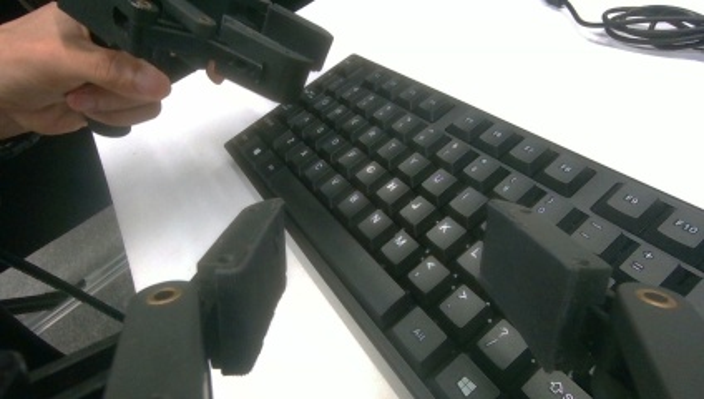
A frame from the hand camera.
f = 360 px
range delta the spot at 108,173 minus the spot at 525,190 (m) = 0.158
distance camera to the spot at 674,47 (m) = 0.216
the spot at 580,286–the spot at 55,203 distance (m) = 1.431
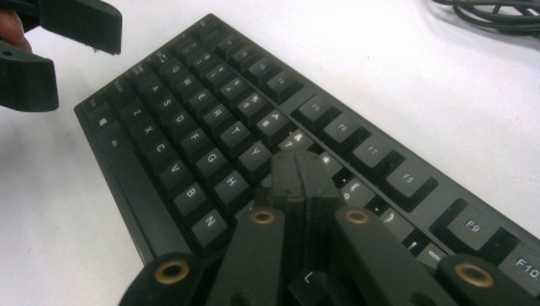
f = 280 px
range delta the spot at 213,35 minus the spot at 381,137 (m) = 0.075
distance camera to the spot at 512,174 (m) = 0.131
the spot at 218,152–the spot at 358,204 distance (m) = 0.074
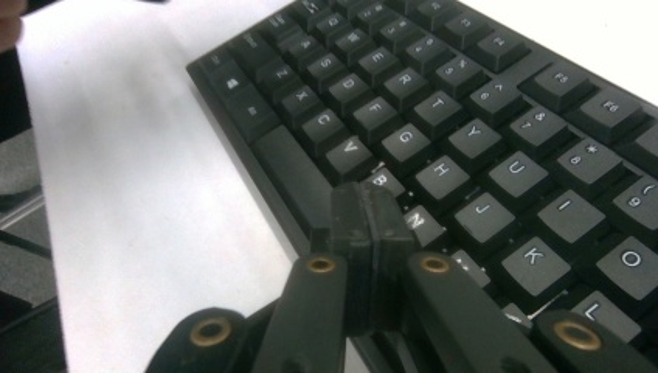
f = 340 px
range delta the spot at 183,160 minus the spot at 213,285 (m) = 0.036
distance camera to the spot at 197,50 (m) = 0.211
the spot at 36,33–the spot at 87,157 distance (m) = 0.163
